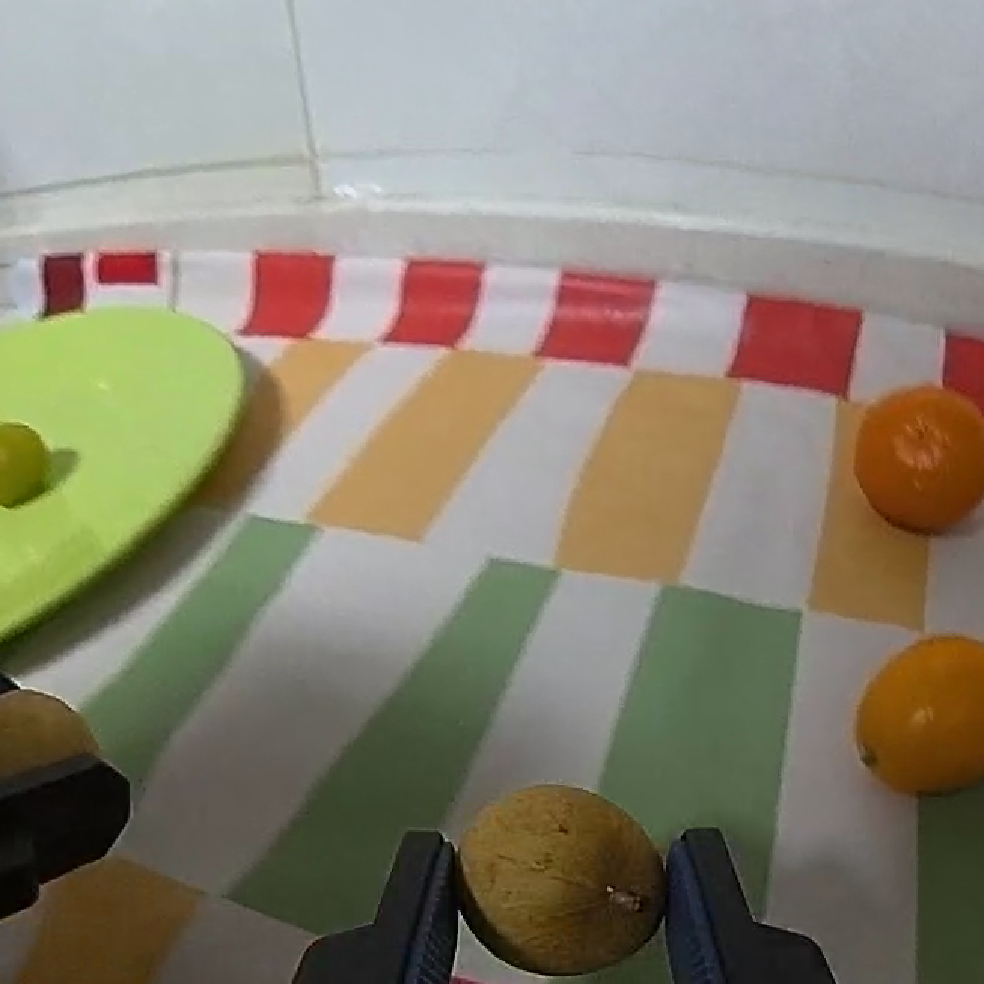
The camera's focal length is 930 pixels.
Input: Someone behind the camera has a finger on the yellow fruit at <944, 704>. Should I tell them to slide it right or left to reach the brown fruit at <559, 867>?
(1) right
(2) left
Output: 2
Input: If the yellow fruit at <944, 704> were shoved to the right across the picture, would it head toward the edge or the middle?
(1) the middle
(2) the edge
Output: 2
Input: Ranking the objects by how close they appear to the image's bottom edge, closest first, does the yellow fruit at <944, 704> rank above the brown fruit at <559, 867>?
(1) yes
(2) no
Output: 2
